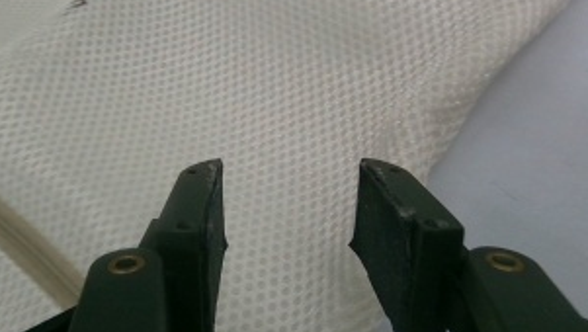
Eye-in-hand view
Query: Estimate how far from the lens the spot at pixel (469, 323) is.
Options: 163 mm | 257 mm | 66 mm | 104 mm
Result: 66 mm
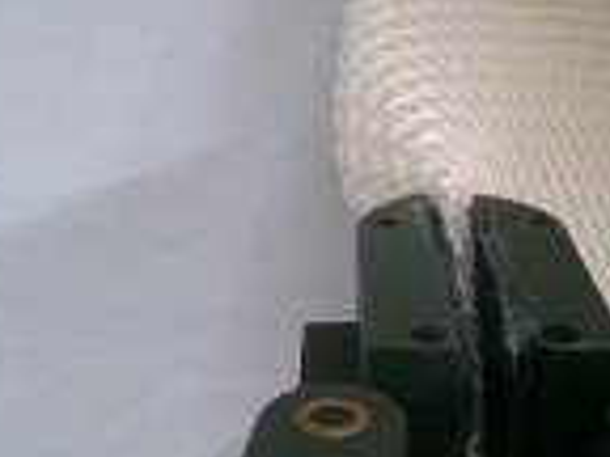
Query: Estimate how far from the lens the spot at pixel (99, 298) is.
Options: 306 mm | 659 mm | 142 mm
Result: 142 mm
